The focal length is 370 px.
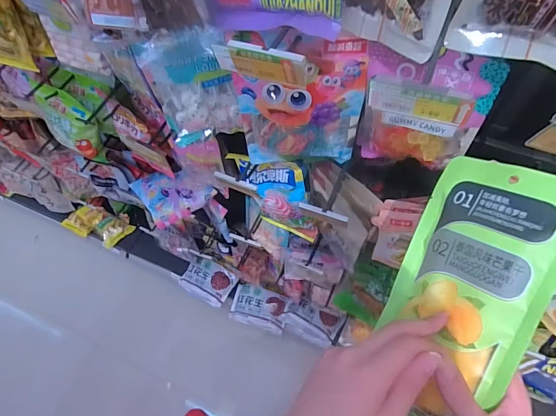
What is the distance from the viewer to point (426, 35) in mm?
357

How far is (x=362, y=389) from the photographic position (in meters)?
0.27

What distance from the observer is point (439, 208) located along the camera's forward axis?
14.13 inches

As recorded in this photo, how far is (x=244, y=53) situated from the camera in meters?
0.37

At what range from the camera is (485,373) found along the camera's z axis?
307 mm

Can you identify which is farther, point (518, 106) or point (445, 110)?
point (518, 106)

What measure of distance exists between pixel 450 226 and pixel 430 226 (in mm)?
20

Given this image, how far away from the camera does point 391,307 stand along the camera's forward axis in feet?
1.24

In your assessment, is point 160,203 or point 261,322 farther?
point 261,322

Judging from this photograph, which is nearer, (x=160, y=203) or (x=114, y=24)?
(x=114, y=24)

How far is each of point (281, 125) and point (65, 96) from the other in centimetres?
52.9

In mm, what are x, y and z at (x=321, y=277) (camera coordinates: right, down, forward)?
(123, 199, 1070)

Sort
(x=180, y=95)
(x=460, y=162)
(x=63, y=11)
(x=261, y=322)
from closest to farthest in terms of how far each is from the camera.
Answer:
(x=460, y=162) → (x=63, y=11) → (x=180, y=95) → (x=261, y=322)

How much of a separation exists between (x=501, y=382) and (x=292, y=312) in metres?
1.07

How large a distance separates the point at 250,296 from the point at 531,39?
1.17 meters

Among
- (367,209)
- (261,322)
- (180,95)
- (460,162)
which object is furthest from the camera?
(261,322)

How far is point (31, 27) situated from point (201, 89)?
16.02 inches

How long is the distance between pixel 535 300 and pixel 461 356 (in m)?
0.07

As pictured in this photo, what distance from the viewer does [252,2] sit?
1.266 feet

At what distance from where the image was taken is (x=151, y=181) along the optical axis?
93.6cm

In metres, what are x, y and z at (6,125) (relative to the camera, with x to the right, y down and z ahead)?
(-0.849, -0.258, 1.171)

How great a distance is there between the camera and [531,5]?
32.3 centimetres

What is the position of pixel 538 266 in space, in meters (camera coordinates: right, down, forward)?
(0.204, 0.046, 0.294)
